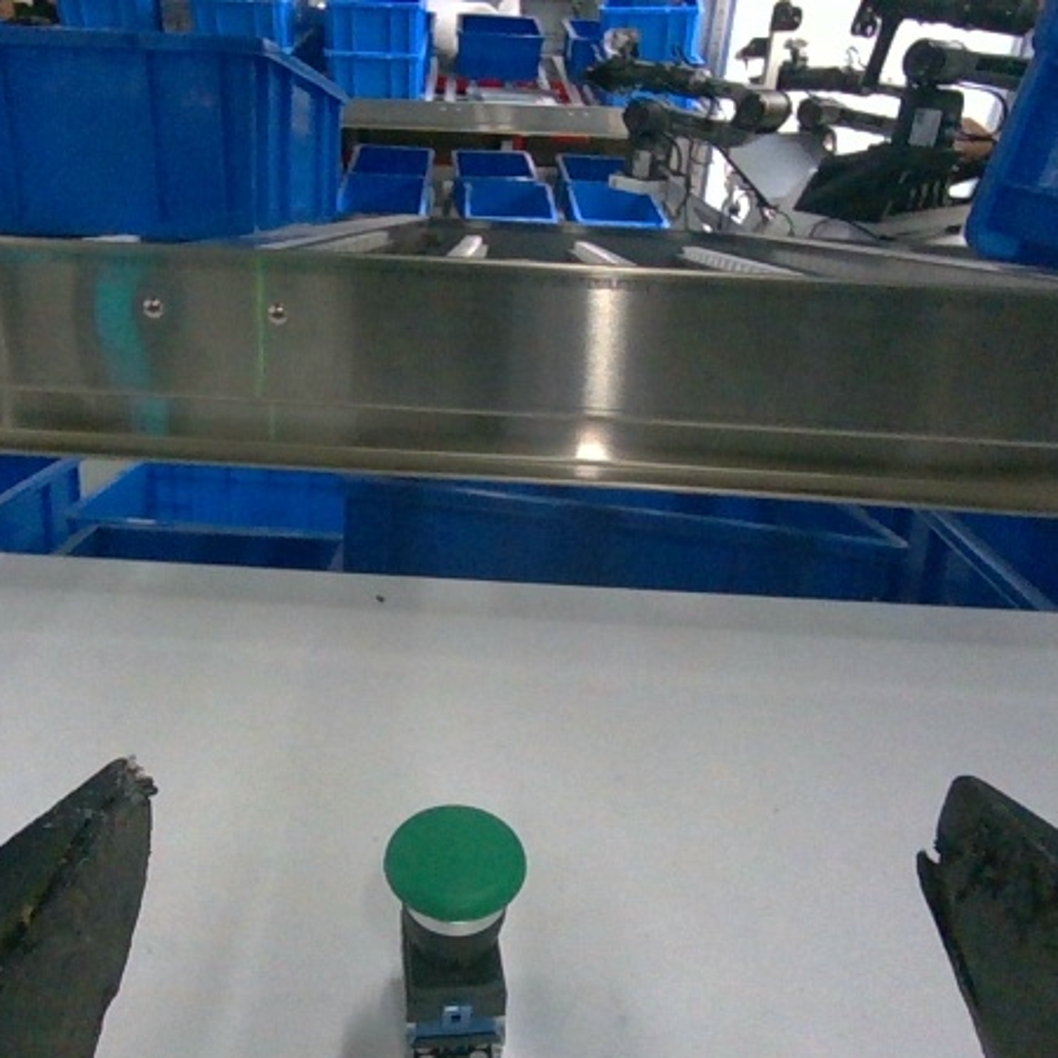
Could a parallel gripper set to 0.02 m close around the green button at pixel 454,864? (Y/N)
N

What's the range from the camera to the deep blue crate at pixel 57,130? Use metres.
0.853 m

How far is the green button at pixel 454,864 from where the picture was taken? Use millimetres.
247 mm

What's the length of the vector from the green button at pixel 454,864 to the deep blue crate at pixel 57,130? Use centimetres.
85.9 cm

